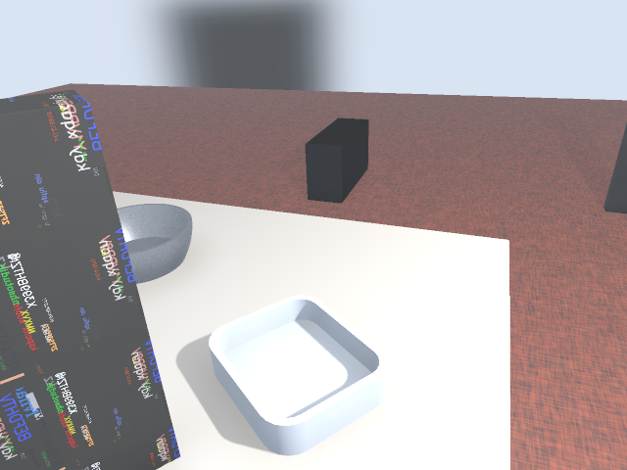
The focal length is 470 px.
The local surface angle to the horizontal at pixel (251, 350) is 0 degrees.
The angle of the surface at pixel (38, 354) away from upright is 0 degrees.
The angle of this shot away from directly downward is 62 degrees.
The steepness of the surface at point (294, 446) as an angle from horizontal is 90 degrees.
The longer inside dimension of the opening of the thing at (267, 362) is 104 mm.
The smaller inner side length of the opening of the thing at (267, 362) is 88 mm.
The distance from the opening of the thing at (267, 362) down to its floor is 21 mm.
